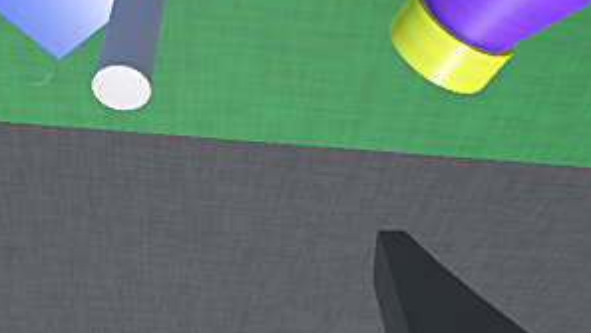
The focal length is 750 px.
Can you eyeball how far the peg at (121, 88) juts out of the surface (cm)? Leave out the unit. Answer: 6.6
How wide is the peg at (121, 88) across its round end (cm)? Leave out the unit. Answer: 1.1
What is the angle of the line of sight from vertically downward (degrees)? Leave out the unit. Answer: 46
